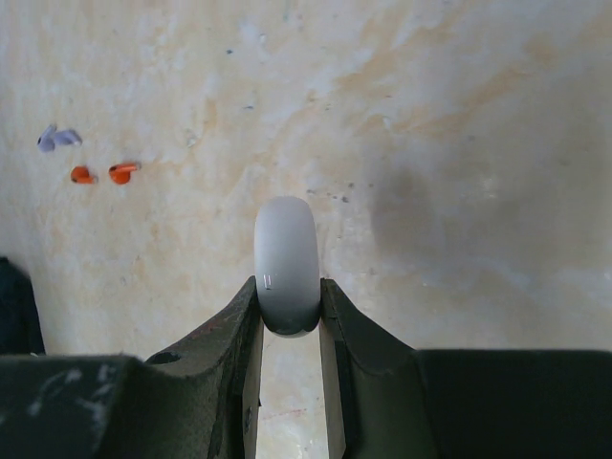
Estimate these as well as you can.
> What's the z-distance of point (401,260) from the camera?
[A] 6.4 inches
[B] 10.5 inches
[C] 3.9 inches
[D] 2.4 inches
A
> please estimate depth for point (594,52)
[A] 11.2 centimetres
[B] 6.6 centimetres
A
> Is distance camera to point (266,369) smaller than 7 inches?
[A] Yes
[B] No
B
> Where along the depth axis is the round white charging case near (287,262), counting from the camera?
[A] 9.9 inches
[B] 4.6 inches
B
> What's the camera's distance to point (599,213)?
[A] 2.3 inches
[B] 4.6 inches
B
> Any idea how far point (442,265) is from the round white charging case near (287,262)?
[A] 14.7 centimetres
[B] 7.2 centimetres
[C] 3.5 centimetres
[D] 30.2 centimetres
B
